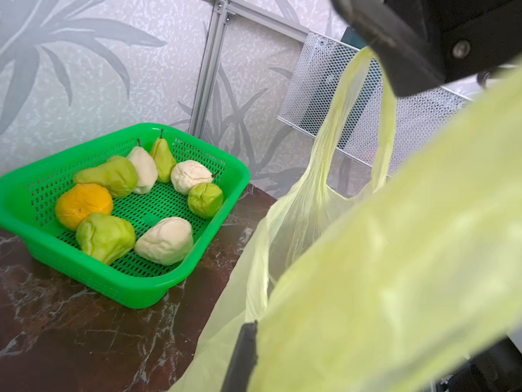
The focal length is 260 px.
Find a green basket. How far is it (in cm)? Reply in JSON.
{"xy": [12, 205], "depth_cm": 32.1}
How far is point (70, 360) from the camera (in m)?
0.29
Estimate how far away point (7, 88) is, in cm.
38.1
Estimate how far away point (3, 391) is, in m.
0.25
